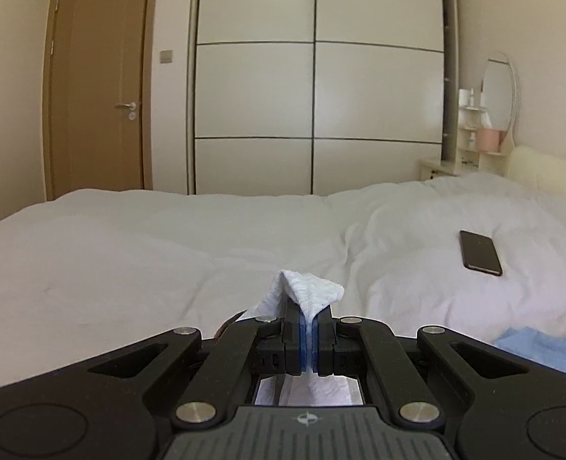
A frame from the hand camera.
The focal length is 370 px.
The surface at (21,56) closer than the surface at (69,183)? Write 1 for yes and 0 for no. 1
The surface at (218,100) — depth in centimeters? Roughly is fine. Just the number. 251
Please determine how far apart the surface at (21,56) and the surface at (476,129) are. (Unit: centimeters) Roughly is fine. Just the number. 322
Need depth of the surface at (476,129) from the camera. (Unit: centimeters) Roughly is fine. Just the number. 207
